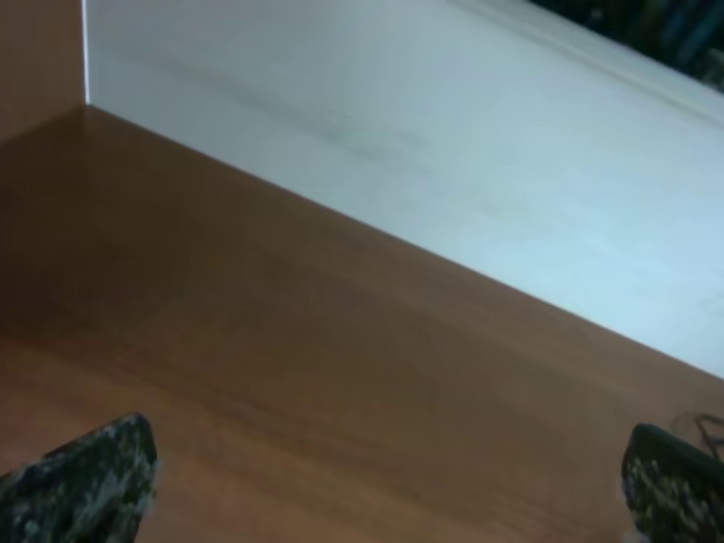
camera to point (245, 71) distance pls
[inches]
28.4 in.
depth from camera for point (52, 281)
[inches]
22.3 in.
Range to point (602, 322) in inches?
32.2 in.
